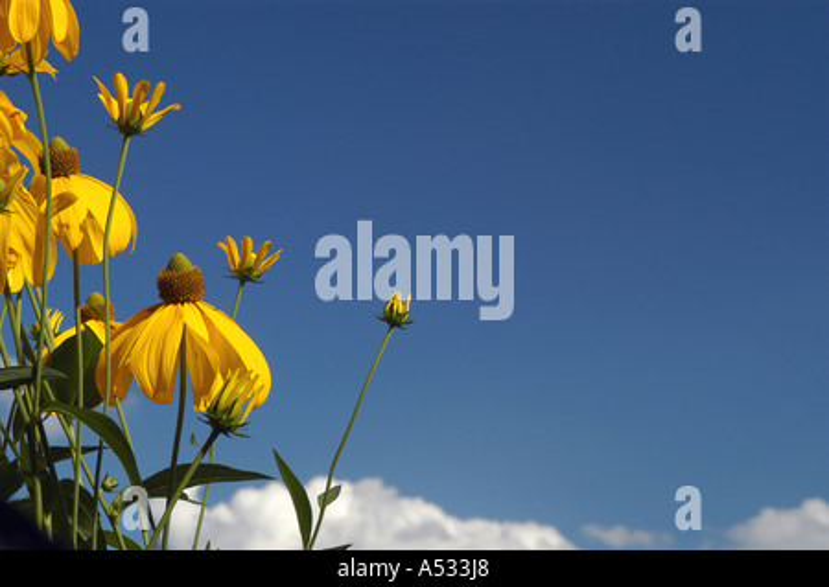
Now find how far the drooping petal at (x=199, y=356) is from the flower stem at (x=107, y=321). Reply in plain English.

It comes to 65 mm.

Depth to the yellow flower at (x=168, y=337), please. Reply in plain English.

Somewhere near 657 mm.

how far away is the drooping petal at (x=199, y=356) from the camera in this shot
Reply in plain English.

653 mm or so.

Report the depth value at the flower stem at (x=107, y=321). Reply in plain English.

Roughly 599 mm from the viewpoint.

Give me the direct distance from the green stem at (x=45, y=256) to the point at (x=32, y=240). Reply in plain English.

Estimated: 86 mm.

